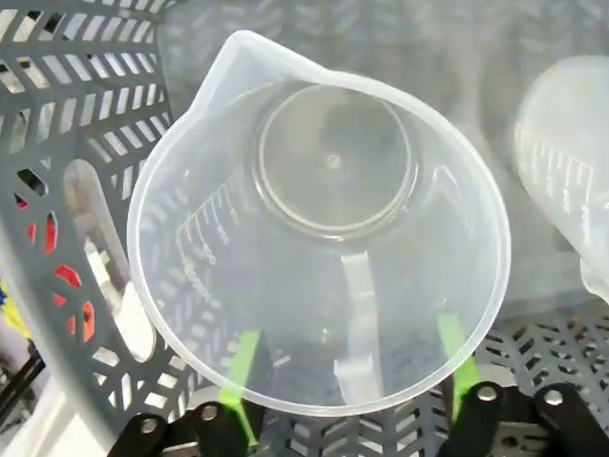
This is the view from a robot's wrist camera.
Between the grey lattice basket at (35, 83) and the point at (111, 226), the greater distance from the camera belongs to the point at (111, 226).
The range from the camera to the point at (596, 337) is 18.8 cm.
The estimated distance from the grey lattice basket at (35, 83) to the point at (111, 226) is 6.3 cm.
The photo places the point at (431, 324) at a depth of 11.9 cm.
As the crow flies, the point at (448, 259) to the point at (431, 324) is 2.3 cm.
The nearer to the camera, of the point at (91, 390) and the point at (132, 116), is the point at (91, 390).
The segment joining the point at (91, 390) and the point at (205, 313) has a length of 5.4 cm.
The point at (205, 313) is at a depth of 12.3 cm.
